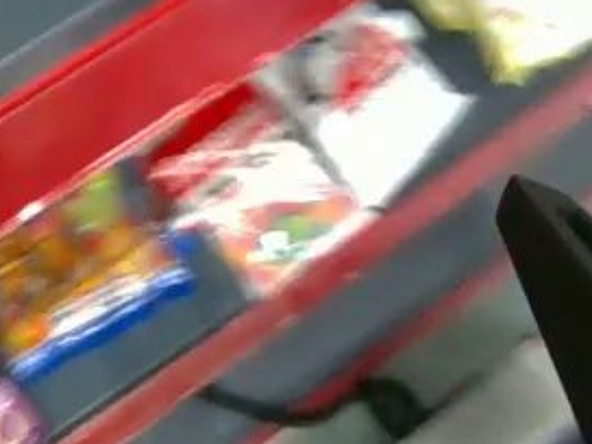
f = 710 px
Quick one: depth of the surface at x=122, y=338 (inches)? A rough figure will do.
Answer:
~23 in.
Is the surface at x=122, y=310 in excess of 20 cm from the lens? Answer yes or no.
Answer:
Yes.
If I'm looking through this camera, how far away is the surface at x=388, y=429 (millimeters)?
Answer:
~993 mm.
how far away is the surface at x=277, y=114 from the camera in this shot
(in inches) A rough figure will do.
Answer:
~25 in.
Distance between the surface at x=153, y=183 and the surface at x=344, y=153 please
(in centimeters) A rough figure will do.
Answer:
~17 cm.
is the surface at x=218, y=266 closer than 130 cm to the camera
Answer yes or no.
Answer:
Yes.
